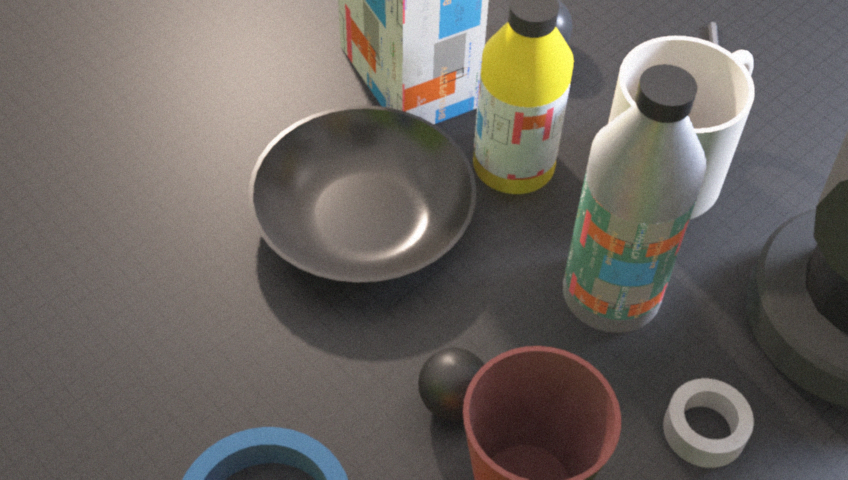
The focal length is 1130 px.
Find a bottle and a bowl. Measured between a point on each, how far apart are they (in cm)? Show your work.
Bottle: pixel (635, 205), depth ≈ 61.6 cm
Bowl: pixel (362, 193), depth ≈ 77.6 cm
Offset in the image plane ≈ 15.8 cm
Depth offset = 77.6 − 61.6 = 16.0 cm
Straight-line distance = √(offset in the image plane² + depth offset²) = √(15.8² + 16.0²) = 22.5 cm
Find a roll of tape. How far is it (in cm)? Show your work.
Location: (722, 404)
Edges: (688, 461), (727, 384)
Size in pixels = √((727 − 688)² + (461 − 384)²) = 86 px
Actual size ≈ 5.2 cm
Depth = focal length × actual size ÷ size in pixels = 1130 × 5.2 ÷ 86 = 68.3 cm
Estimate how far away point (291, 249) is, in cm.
73.2
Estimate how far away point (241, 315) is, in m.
0.720
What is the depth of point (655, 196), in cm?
61.0
